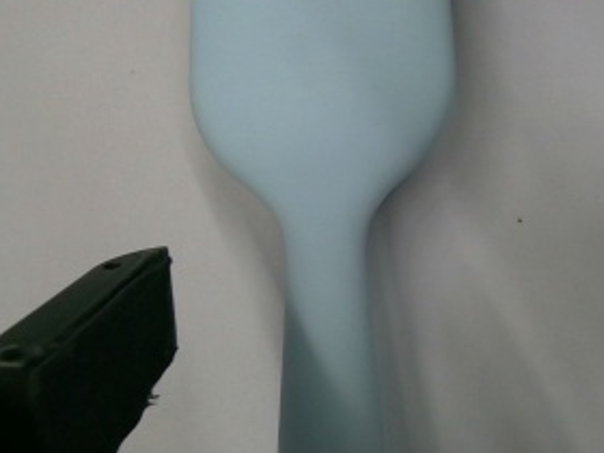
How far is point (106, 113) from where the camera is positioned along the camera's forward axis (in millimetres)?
175

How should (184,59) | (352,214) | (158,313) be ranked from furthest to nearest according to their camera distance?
(184,59) → (352,214) → (158,313)

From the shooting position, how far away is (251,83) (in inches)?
4.71

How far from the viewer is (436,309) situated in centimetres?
13.8

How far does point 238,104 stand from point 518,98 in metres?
0.093

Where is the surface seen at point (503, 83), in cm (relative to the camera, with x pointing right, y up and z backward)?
(6.8, 4.8, -15.2)

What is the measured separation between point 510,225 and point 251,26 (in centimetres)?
9.4

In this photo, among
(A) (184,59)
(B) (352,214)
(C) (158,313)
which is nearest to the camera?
(C) (158,313)

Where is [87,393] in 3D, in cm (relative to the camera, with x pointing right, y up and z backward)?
(-2.9, -2.3, -6.7)

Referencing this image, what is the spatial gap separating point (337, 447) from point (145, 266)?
0.050 metres

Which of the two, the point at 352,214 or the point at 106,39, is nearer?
the point at 352,214

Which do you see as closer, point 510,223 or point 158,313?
point 158,313

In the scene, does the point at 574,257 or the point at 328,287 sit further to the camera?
the point at 574,257

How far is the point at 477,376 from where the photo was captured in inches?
5.16

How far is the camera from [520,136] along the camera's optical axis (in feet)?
0.479

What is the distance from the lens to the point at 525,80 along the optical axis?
0.494 feet

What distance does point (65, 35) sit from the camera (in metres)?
0.187

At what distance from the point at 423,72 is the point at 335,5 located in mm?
28

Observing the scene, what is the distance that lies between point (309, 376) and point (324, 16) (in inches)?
3.42

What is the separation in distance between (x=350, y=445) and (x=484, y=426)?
5.7 cm

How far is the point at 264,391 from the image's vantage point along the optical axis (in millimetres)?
141

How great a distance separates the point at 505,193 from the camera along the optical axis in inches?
5.62

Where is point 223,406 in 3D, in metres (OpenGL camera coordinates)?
(-0.023, -0.054, -0.142)
